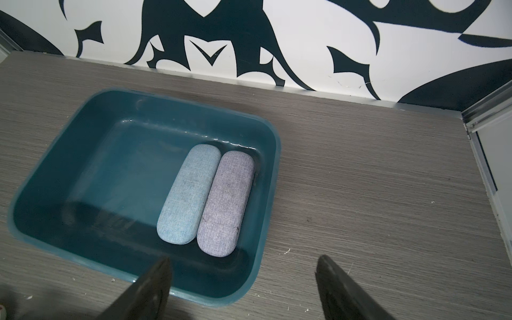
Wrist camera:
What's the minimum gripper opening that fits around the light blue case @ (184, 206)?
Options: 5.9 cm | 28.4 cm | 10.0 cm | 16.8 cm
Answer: 5.9 cm
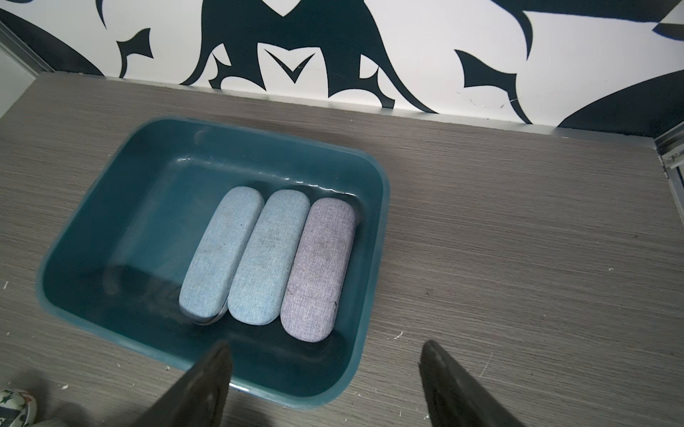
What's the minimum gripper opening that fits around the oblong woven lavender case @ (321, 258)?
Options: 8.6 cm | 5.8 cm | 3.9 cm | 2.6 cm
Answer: 5.8 cm
